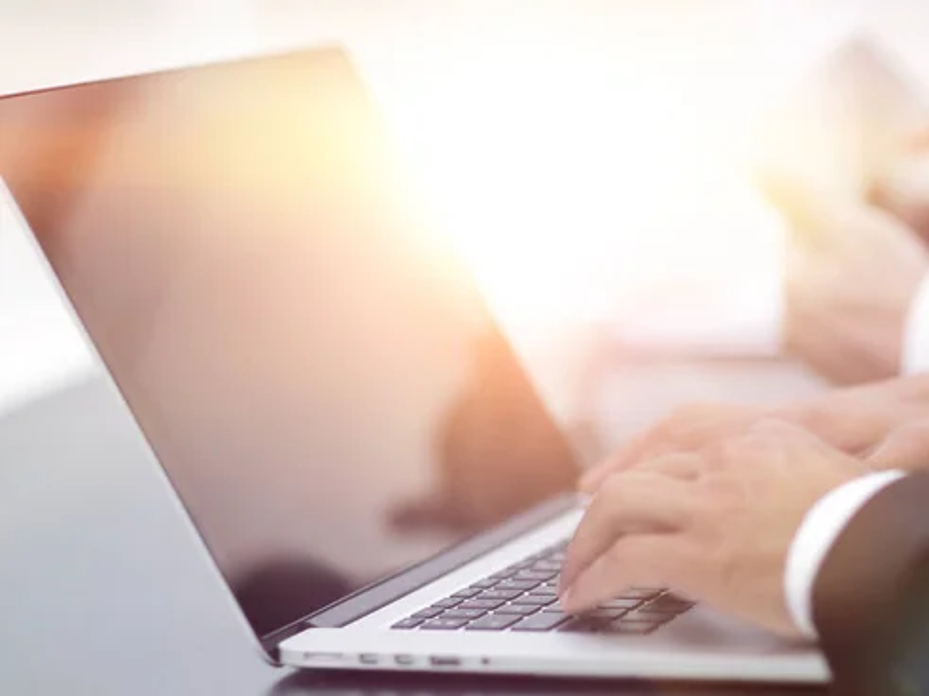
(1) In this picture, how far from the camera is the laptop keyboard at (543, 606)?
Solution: The laptop keyboard at (543, 606) is at a depth of 0.882 m.
